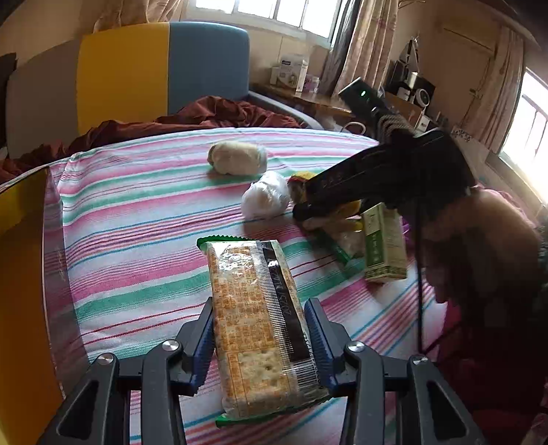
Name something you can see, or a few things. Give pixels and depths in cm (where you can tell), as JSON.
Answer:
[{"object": "snack packet", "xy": [341, 243], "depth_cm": 21.1}, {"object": "gold-lined dark box", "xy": [7, 298]}, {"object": "striped tablecloth", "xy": [128, 243], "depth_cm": 16.9}, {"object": "crumpled white plastic bag", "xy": [265, 199], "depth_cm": 21.9}, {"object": "green-and-white carton", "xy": [383, 243], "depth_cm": 18.1}]

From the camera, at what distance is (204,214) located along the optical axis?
8.80 inches

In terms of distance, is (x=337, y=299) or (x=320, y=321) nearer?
(x=320, y=321)

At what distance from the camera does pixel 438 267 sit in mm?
123

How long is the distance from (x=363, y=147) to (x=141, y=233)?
0.591m

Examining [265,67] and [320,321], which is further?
[265,67]

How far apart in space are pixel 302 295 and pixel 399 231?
11.2cm

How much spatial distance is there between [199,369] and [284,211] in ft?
0.620

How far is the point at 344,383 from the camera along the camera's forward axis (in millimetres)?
58

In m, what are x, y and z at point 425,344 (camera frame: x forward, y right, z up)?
(0.150, 0.143, -0.107)

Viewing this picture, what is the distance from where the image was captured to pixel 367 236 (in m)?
0.203

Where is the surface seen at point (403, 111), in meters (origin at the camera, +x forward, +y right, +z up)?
(1.714, 1.240, 1.086)

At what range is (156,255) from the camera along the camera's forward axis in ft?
0.551

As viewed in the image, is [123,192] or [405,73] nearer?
[123,192]

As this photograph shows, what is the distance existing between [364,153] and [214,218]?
15.3cm

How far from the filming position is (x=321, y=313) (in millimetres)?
95

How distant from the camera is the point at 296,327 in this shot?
0.314 ft

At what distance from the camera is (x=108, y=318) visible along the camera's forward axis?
113mm
